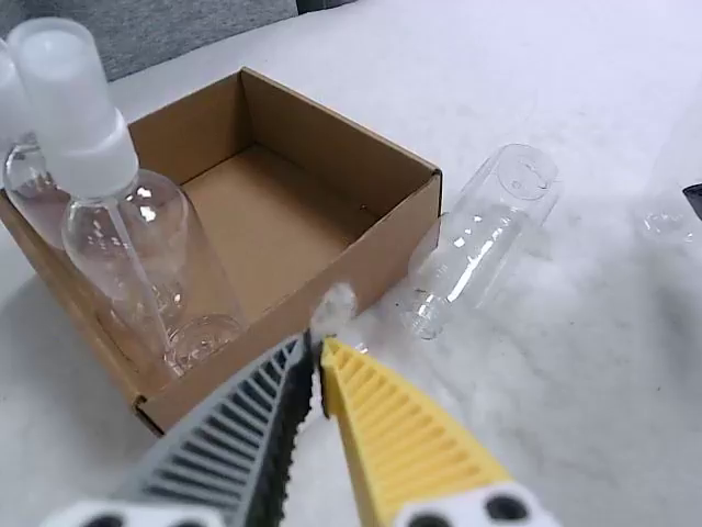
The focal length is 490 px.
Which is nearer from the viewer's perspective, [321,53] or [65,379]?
[65,379]

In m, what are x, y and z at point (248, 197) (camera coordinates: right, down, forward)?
(-0.071, -0.047, 0.340)

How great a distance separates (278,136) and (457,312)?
186 millimetres

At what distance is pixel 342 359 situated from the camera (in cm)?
13.0

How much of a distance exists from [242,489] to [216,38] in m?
0.510

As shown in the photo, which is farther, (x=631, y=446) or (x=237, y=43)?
(x=237, y=43)

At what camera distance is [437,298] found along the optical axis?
261 millimetres

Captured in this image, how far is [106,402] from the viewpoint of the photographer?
0.250 meters

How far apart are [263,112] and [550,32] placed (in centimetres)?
30.2

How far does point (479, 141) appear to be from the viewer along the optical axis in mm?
360

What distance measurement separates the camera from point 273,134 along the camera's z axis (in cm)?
35.4

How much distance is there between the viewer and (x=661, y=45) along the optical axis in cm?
43.9

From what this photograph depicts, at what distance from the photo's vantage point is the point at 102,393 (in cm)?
25.4

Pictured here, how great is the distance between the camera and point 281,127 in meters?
0.342

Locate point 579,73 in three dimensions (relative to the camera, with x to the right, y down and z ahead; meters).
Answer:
(0.190, -0.161, 0.415)

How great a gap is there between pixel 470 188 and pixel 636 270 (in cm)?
10.3

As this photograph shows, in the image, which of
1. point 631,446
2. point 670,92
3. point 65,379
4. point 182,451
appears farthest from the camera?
point 670,92

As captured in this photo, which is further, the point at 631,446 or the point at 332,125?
the point at 332,125

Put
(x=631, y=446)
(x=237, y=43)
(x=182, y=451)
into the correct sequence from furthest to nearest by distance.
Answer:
1. (x=237, y=43)
2. (x=631, y=446)
3. (x=182, y=451)

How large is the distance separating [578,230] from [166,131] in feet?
0.866

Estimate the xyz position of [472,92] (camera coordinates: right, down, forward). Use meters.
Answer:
(0.098, -0.142, 0.408)

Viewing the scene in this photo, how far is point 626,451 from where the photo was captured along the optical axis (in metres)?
0.200

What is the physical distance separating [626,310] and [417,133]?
19.9 centimetres
